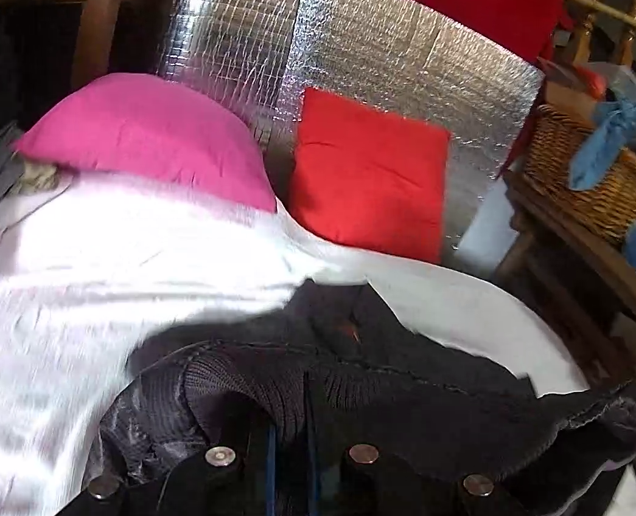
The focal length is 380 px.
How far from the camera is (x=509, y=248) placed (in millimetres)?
1239

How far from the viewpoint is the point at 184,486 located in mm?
63

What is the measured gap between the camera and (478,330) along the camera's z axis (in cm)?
64.1

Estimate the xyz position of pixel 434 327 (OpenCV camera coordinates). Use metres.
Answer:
(0.194, 0.111, 0.590)

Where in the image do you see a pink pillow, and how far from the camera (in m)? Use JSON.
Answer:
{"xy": [150, 137], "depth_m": 0.456}

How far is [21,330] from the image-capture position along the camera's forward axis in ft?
1.05

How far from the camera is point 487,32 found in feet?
2.64

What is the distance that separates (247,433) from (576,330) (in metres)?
1.18

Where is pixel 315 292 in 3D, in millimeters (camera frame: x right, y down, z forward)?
(-3, 50, 545)

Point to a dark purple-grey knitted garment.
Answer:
(407,386)

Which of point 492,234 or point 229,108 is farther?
point 492,234

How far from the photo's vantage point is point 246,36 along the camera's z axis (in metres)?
0.79

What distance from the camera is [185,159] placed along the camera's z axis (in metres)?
0.47

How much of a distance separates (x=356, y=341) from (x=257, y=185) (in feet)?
0.83

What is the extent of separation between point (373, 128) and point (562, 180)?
0.49 m

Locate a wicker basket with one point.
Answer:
[621,201]

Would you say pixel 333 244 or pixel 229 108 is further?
pixel 229 108

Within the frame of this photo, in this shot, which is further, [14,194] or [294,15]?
[294,15]

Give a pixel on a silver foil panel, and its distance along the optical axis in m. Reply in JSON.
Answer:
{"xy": [346, 33], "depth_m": 0.816}

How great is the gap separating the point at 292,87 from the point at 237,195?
19.98 inches

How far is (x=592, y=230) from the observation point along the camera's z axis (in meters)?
0.70

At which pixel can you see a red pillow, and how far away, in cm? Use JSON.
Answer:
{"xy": [370, 173], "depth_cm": 85.5}
